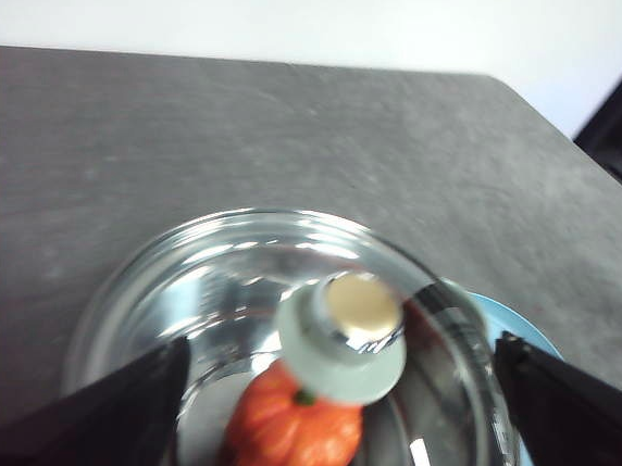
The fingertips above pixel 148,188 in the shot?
No.
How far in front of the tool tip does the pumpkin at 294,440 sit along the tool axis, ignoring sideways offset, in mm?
102 mm along the approach axis.
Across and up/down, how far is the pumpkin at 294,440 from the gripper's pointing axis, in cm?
The gripper should go 2.8 cm to the left and 12.0 cm down.
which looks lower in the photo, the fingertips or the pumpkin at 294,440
The pumpkin at 294,440 is lower in the photo.
